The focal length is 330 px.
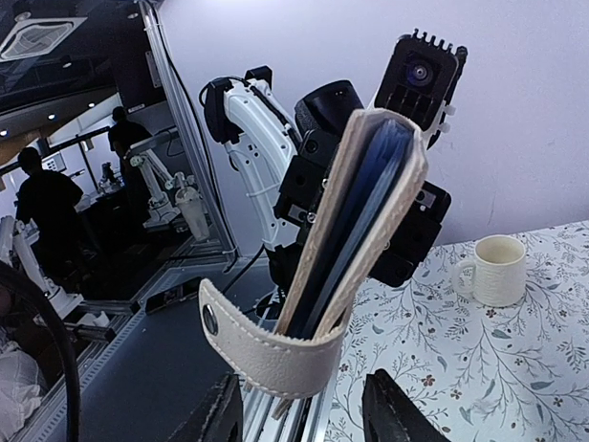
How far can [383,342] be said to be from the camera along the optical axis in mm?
477

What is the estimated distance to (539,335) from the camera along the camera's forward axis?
366 mm

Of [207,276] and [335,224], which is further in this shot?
[207,276]

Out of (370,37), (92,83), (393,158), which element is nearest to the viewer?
(393,158)

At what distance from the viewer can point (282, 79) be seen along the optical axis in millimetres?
661

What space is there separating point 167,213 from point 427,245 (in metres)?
1.333

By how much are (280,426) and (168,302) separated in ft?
1.561

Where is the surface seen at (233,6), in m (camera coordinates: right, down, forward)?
(-0.136, -0.474, 0.606)

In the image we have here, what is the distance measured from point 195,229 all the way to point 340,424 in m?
0.837

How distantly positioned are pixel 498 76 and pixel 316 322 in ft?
2.292

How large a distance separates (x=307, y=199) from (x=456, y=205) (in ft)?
1.973

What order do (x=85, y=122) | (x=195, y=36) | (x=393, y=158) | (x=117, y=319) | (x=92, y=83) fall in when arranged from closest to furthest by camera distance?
(x=393, y=158)
(x=195, y=36)
(x=117, y=319)
(x=85, y=122)
(x=92, y=83)

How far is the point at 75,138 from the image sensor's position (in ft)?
10.648

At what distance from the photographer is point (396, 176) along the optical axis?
0.065m

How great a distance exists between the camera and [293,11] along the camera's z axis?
58.6cm

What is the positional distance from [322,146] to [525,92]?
24.63 inches

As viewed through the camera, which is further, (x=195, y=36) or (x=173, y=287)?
(x=173, y=287)

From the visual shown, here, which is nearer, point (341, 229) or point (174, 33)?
point (341, 229)

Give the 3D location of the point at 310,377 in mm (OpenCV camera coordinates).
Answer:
(4, 38, 73)

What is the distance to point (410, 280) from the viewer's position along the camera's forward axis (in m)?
0.595

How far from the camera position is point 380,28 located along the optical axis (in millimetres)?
563

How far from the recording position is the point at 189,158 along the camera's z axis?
0.767m

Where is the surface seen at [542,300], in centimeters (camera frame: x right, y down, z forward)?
(41.0, 13.3, 42.0)
